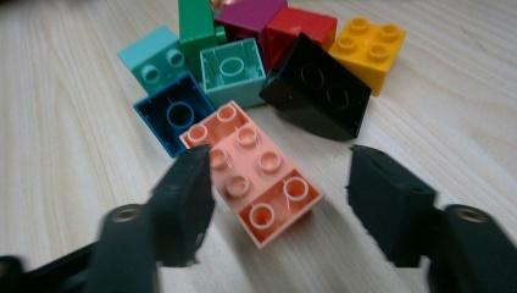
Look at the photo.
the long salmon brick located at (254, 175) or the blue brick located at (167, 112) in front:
The long salmon brick.
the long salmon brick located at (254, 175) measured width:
3.0 cm.
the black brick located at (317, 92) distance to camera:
12.4 cm.
